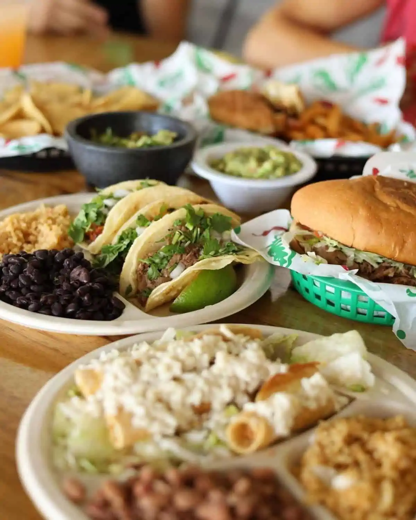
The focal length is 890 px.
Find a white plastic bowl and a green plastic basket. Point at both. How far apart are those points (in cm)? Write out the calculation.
White plastic bowl: at (250, 187), depth ≈ 83.1 cm
Green plastic basket: at (340, 298), depth ≈ 68.0 cm
Offset in the image plane ≈ 11.5 cm
Depth offset = 83.1 - 68.0 = 15.1 cm
Distance = √(offset in the image plane² + depth offset²) = √(11.5² + 15.1²) = 19.0 cm
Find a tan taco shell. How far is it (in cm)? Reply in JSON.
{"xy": [189, 273], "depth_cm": 67.8}
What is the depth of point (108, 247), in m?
0.722
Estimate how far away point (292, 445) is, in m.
0.548
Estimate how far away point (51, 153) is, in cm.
91.4
